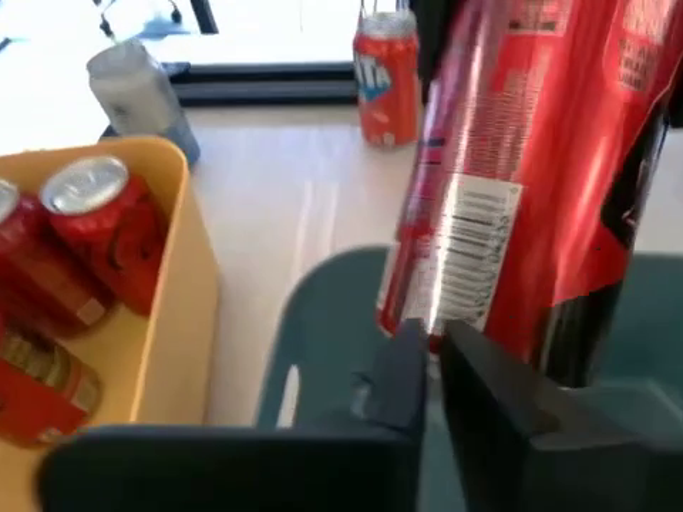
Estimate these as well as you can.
[request] how far is the spot at (433, 475) from the spot at (14, 265) in real life
(A) 25.5 in
(B) 11.9 in
(C) 54.4 in
[reply] B
[request] How far into the scene is the spot at (121, 221), counting from the camera?
(A) 12.1 in
(B) 18.9 in
[reply] A
[request] Which has more distance from the camera: the spot at (616, 366) or the spot at (641, 162)?
(A) the spot at (641, 162)
(B) the spot at (616, 366)
[reply] B
